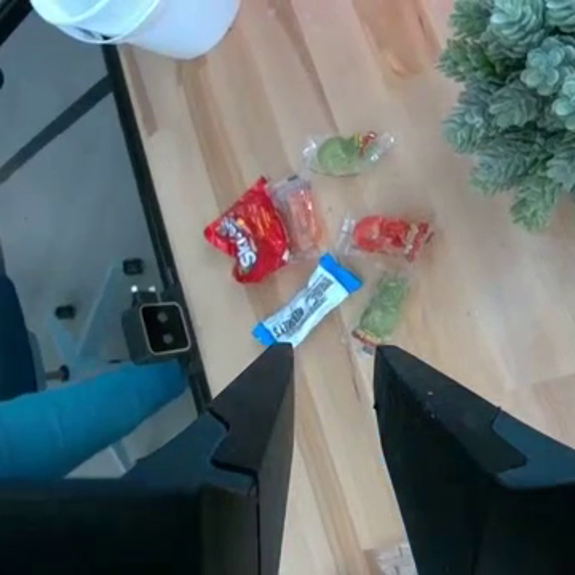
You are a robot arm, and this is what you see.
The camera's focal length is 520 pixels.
**Question:** To center the gripper on the candy at (245, 232), go left or right?
**Answer:** Hmm, left.

**Question:** if the hand moves 120 millimetres straight ahead, does it still fall short of the candy at (245, 232)
Return a boolean.
**Answer:** True

